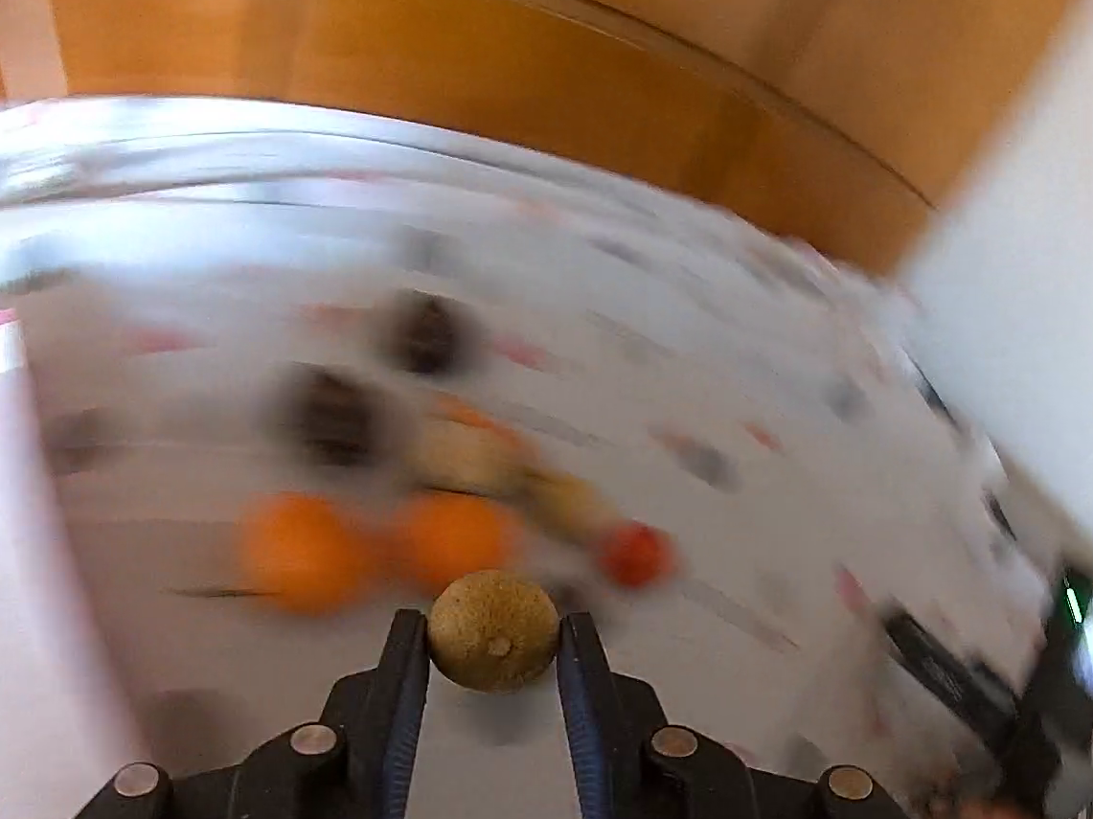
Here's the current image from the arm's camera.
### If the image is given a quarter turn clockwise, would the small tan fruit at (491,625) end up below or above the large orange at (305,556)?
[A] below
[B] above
A

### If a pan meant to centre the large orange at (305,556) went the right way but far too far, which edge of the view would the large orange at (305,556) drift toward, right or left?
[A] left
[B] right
B

